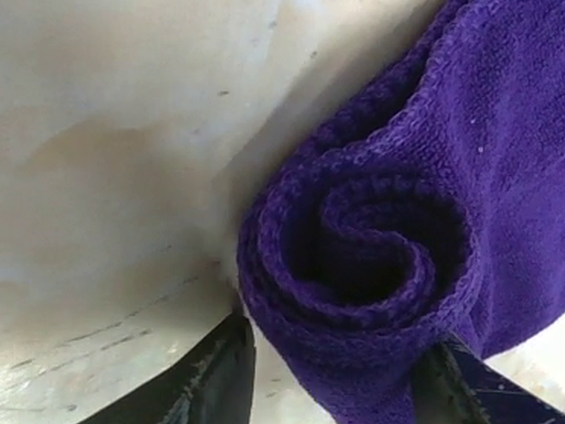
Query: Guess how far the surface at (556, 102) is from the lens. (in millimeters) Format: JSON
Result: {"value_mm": 159}
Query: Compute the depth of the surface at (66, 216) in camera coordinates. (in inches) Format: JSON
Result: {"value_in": 4.3}
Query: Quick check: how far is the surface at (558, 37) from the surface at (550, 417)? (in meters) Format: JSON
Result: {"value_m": 0.094}
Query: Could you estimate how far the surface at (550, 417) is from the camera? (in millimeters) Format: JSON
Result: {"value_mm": 85}
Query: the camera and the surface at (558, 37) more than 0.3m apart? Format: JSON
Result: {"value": false}
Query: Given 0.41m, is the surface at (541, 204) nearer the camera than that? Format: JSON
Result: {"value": true}
